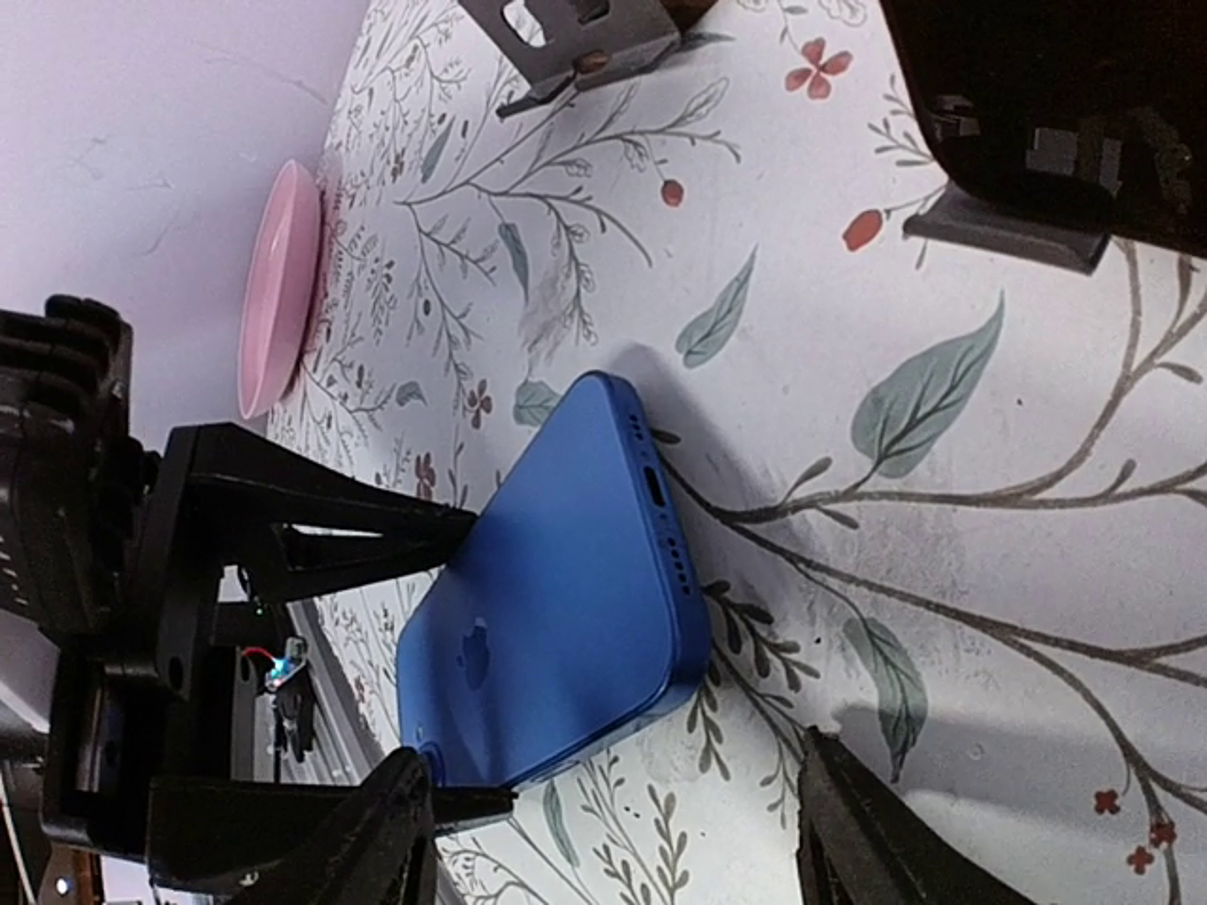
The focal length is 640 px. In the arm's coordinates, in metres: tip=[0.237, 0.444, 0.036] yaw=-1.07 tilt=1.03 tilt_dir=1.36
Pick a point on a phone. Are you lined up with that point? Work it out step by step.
Phone: pixel (559, 636)
Spot straight below the gripper: (730, 740)
Error right in the picture ≈ -0.024 m
Error up in the picture ≈ 0.020 m
Picture right, in the arm's axes = (cos(yaw), sin(yaw)) = (cos(-1.07), sin(-1.07)) = (0.480, -0.877)
Picture up, in the arm's axes = (-sin(yaw), cos(yaw)) = (0.877, 0.480)
Move = error right × picture right + error up × picture up = -0.024 × (0.480, -0.877) + 0.020 × (0.877, 0.480) = (0.006, 0.031) m
Goal = tip + move = (0.237, 0.444) + (0.006, 0.031) = (0.243, 0.475) m
Length of the move = √(0.006² + 0.031²) = 0.032 m
Lined up (within 0.02 m)? 0.032 ≥ 0.02, so no
